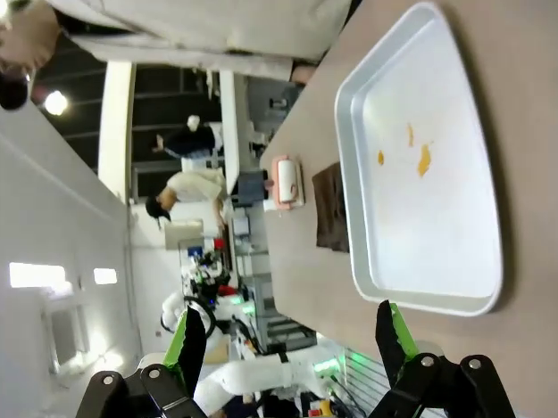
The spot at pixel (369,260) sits 0.517 meters from the camera.
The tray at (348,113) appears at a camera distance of 0.550 meters.
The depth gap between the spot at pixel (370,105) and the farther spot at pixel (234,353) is 2.729 meters.
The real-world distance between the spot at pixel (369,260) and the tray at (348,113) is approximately 0.256 meters.
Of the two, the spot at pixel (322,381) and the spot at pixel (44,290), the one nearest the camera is the spot at pixel (322,381).
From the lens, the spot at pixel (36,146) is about 2.330 meters away.
